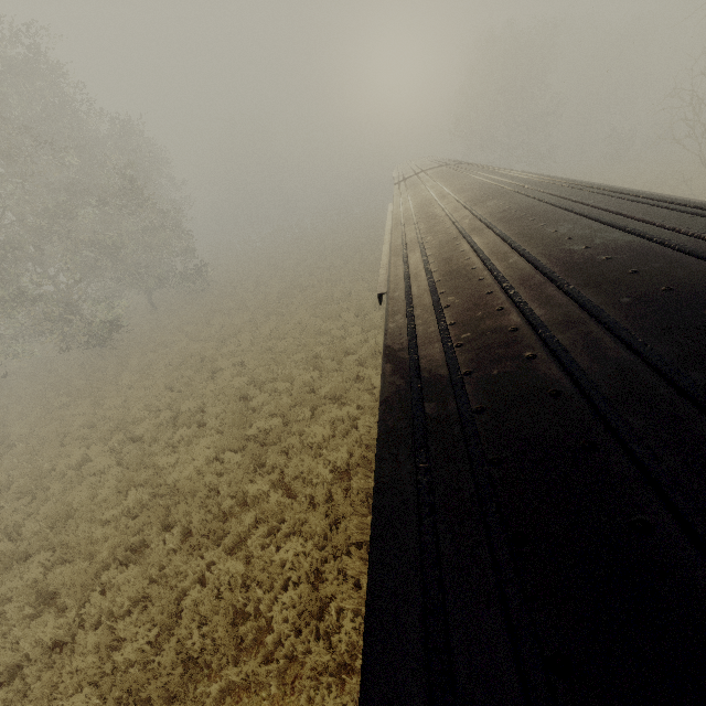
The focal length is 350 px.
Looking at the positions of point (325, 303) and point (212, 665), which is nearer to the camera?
point (212, 665)

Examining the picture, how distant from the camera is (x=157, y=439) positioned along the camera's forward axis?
12.0 metres

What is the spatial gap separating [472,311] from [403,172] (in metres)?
19.8

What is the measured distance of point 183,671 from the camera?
5.95m

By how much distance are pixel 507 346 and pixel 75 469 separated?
584 inches

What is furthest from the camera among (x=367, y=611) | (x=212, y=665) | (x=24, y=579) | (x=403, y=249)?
(x=24, y=579)

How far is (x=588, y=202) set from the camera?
4.20 meters

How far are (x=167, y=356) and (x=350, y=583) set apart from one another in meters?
15.9

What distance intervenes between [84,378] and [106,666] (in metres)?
16.9

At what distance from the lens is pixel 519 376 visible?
1.83 m

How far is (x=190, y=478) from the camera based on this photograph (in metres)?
9.53

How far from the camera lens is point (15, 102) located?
15.9m

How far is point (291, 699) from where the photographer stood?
5406 millimetres

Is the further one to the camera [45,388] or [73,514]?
[45,388]

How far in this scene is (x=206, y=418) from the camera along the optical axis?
1257 centimetres

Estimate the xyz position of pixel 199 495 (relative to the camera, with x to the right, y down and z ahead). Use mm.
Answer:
(-3869, 3592, 8875)

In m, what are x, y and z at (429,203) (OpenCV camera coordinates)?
(1.62, -3.16, 7.46)

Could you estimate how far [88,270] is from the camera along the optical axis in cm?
2206

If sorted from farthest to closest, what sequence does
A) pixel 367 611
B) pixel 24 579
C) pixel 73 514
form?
pixel 73 514
pixel 24 579
pixel 367 611

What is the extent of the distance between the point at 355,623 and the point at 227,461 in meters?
5.90

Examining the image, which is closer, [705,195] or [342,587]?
[342,587]
